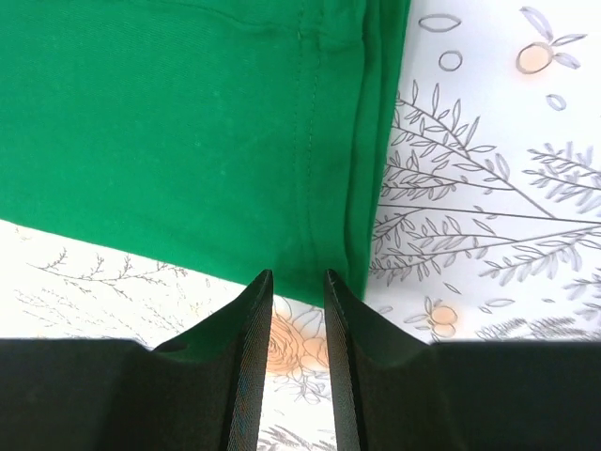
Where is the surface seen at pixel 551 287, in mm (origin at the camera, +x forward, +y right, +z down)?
(133, 91, 21)

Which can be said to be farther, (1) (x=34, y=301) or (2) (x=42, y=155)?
(1) (x=34, y=301)

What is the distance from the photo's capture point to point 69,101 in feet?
0.511

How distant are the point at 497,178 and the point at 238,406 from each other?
0.346ft

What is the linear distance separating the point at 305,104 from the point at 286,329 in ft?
0.353

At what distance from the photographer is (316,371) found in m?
0.190

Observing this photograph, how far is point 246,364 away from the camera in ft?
0.261

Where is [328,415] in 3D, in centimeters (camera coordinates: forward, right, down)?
(20.4, 1.5, 10.3)

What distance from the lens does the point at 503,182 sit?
0.121 metres

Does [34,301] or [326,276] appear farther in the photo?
[34,301]

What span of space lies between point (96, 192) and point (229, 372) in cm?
14.6

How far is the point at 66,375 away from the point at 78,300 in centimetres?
22.6

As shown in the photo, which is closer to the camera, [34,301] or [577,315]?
[577,315]

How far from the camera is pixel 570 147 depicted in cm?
11.1

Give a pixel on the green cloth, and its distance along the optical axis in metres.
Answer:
(189, 132), 0.146 metres

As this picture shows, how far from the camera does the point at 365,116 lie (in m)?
0.123

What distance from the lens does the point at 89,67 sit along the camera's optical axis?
0.478ft

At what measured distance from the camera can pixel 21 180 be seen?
18.4cm
